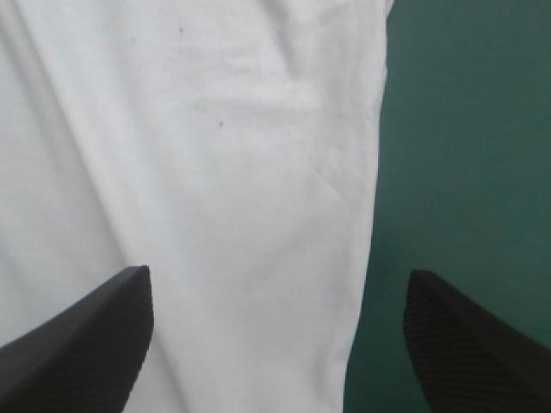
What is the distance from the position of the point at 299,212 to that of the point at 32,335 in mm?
151

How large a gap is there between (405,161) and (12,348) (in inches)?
7.42

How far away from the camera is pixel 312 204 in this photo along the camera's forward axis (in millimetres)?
220

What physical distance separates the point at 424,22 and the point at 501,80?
4.9 centimetres

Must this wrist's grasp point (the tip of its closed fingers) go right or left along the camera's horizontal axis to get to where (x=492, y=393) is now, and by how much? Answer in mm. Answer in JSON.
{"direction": "right", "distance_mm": 38}

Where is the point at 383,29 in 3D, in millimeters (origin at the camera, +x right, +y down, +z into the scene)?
(54, -78, 212)

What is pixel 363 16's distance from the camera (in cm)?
20.7

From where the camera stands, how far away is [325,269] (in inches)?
8.67

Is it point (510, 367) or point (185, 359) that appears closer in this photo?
point (510, 367)

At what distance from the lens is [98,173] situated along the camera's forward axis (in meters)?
0.221

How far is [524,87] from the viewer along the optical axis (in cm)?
21.6

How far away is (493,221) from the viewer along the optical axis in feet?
0.710

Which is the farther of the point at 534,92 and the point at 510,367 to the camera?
the point at 534,92

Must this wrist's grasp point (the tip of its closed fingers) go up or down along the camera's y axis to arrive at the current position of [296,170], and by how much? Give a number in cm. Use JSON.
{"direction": "up", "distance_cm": 4.0}

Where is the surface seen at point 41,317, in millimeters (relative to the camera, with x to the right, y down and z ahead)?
(-126, 70, 232)

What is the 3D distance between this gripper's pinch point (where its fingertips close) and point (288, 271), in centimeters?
9.9

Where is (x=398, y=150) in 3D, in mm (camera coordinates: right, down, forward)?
(64, -19, 221)

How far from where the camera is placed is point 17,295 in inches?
9.17

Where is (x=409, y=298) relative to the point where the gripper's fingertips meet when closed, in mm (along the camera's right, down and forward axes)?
(36, -1, -4)

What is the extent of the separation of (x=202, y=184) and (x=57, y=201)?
0.080 m

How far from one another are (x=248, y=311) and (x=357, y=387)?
6.8cm

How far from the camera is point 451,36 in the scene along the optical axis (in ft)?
0.722

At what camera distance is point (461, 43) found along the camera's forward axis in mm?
220

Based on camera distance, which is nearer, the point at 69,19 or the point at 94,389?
the point at 94,389

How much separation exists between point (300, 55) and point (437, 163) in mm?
89
